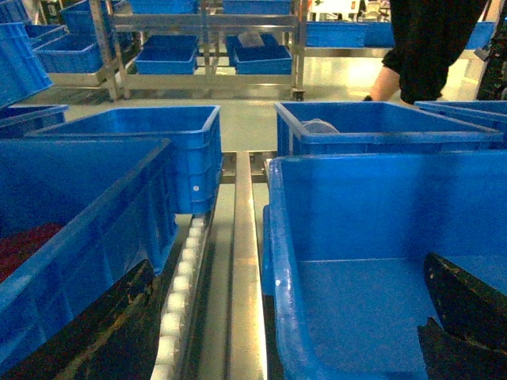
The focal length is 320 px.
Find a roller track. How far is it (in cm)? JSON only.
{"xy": [186, 268], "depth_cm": 47.2}
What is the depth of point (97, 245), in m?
0.27
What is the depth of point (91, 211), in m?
0.26
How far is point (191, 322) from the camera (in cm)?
39.6
